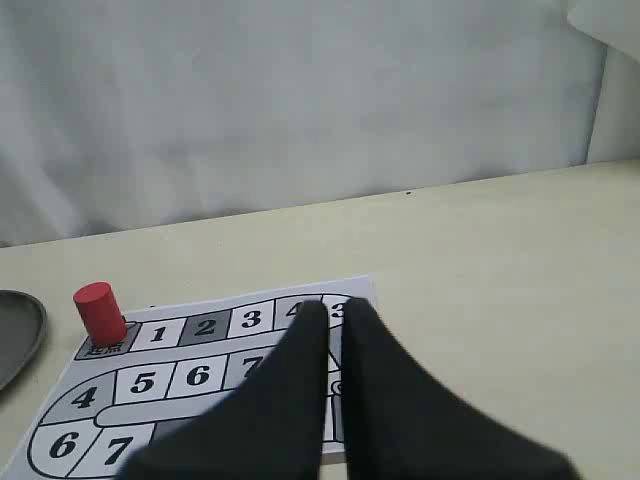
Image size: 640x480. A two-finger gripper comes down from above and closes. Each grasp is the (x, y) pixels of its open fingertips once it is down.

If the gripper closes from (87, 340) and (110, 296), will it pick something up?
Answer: Yes

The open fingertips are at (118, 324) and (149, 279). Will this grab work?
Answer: No

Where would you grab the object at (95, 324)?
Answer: [[71, 328], [130, 305]]

